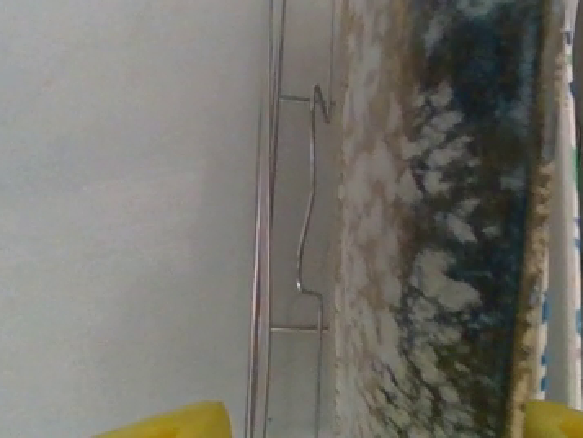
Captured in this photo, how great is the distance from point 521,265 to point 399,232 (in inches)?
0.86

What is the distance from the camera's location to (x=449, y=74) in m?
0.067

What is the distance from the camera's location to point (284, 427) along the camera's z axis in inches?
12.17

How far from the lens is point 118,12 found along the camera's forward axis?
31.7cm

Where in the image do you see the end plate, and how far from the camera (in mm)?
(454, 214), 68 mm

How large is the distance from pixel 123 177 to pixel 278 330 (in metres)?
0.103

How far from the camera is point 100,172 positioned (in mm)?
308

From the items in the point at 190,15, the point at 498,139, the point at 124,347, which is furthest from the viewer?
the point at 190,15

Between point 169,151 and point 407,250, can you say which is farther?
point 169,151

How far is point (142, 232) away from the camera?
1.013 ft

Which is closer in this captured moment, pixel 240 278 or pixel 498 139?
pixel 498 139

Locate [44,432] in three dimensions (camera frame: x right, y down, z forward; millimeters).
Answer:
(-106, 92, 292)

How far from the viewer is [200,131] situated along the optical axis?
318 millimetres

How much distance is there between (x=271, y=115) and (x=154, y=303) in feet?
0.350

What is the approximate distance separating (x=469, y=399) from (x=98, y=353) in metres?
0.256

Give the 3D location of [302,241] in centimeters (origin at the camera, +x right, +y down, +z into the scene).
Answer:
(0.6, 1.1, 31.6)

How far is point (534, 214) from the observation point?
0.194 feet

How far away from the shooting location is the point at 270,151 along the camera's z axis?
32.2cm
